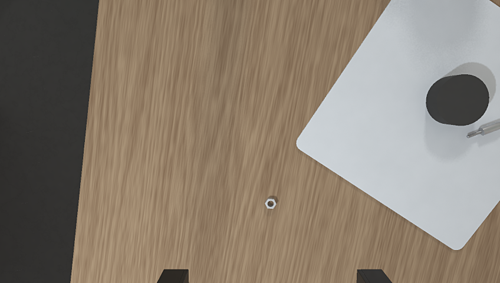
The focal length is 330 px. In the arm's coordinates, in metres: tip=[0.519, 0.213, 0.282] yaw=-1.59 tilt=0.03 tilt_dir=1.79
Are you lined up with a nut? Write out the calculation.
Nut: at (272, 206)
Spot straight below the gripper: (264, 162)
Gap right in the picture: about 0.010 m
Gap up in the picture: about -0.057 m
Picture right, in the arm's axes = (cos(yaw), sin(yaw)) = (cos(-1.59), sin(-1.59)) = (-0.019, -1.000)
Picture up, in the arm's axes = (-sin(yaw), cos(yaw)) = (1.000, -0.019)
Move = gap right * picture right + gap up * picture up = 0.010 * (-0.019, -1.000) + (-0.057) * (1.000, -0.019) = (-0.057, -0.009) m
Goal = tip + move = (0.519, 0.213) + (-0.057, -0.009) = (0.462, 0.204) m
Distance to move = sqrt((-0.057)^2 + (-0.009)^2) = 0.058 m
Lined up (within 0.02 m)? 0.058 >= 0.02, so no
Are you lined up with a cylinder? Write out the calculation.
Cylinder: at (457, 99)
Spot straight below the gripper: (264, 162)
Gap right in the picture: about 0.224 m
Gap up in the picture: about 0.080 m
Picture right, in the arm's axes = (cos(yaw), sin(yaw)) = (cos(-1.59), sin(-1.59)) = (-0.019, -1.000)
Picture up, in the arm's axes = (-sin(yaw), cos(yaw)) = (1.000, -0.019)
Move = gap right * picture right + gap up * picture up = 0.224 * (-0.019, -1.000) + 0.080 * (1.000, -0.019) = (0.076, -0.226) m
Goal = tip + move = (0.519, 0.213) + (0.076, -0.226) = (0.595, -0.013) m
Distance to move = sqrt(0.076^2 + (-0.226)^2) = 0.238 m
Lined up (within 0.02 m)? 0.238 >= 0.02, so no
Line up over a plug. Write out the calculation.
Plug: at (486, 129)
Spot straight below the gripper: (264, 162)
Gap right in the picture: about 0.271 m
Gap up in the picture: about 0.044 m
Picture right, in the arm's axes = (cos(yaw), sin(yaw)) = (cos(-1.59), sin(-1.59)) = (-0.019, -1.000)
Picture up, in the arm's axes = (-sin(yaw), cos(yaw)) = (1.000, -0.019)
Move = gap right * picture right + gap up * picture up = 0.271 * (-0.019, -1.000) + 0.044 * (1.000, -0.019) = (0.039, -0.272) m
Goal = tip + move = (0.519, 0.213) + (0.039, -0.272) = (0.558, -0.059) m
Distance to move = sqrt(0.039^2 + (-0.272)^2) = 0.275 m
Lined up before the move (within 0.02 m)? 0.275 >= 0.02, so no
